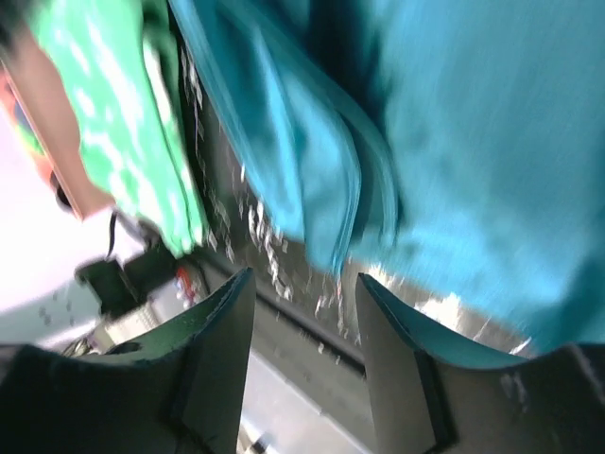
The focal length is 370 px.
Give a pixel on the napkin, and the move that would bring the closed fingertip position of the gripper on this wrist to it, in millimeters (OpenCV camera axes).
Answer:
(454, 142), offset (66, -58, 11)

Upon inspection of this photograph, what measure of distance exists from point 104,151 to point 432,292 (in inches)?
16.60

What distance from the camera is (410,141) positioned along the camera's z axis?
175mm

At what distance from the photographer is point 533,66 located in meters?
0.127

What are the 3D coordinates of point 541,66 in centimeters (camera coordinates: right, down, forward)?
(8.1, -5.6, 12.6)

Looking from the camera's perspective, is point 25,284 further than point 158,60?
Yes

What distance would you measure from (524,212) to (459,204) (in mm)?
27

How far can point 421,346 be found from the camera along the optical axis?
0.076 meters

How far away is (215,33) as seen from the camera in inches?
6.62

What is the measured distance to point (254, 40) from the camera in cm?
17.2

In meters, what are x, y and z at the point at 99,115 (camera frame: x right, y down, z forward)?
(-0.237, -0.132, 0.421)

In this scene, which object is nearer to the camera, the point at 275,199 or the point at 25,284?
the point at 275,199

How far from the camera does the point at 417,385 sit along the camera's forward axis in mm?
66

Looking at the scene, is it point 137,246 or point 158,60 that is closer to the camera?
point 158,60

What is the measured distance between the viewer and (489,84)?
140mm

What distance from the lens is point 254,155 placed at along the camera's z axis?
218 mm

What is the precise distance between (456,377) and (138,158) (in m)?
0.416

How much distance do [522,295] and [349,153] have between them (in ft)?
0.344
